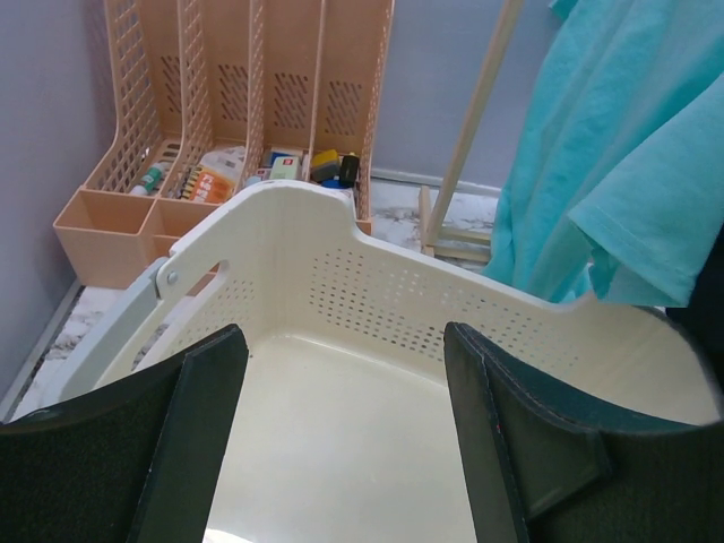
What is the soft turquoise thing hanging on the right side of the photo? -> A piece of cloth, perhaps a towel
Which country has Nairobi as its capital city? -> Nairobi is the capital of Kenya.
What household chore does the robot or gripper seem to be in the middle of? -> Handling laundry, it seems
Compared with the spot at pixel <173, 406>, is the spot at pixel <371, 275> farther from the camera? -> Yes.
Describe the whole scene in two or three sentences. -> Two dark gripper fingers reach over an empty cream-coloured plastic basket with small holes in its sides. Turquoise cloth hangs on the right near a pale wooden pole. Behind the basket, a peach-coloured plastic organiser with slots holds several small items against a grey wall.
